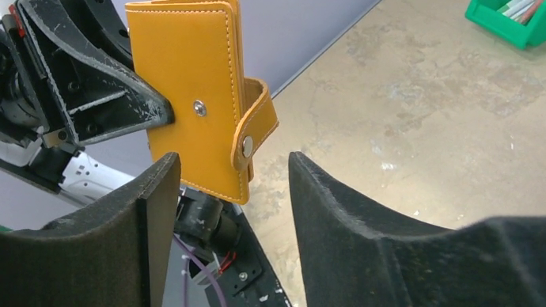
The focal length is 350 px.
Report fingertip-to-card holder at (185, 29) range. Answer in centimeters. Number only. 6.4
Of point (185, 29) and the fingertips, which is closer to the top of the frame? point (185, 29)
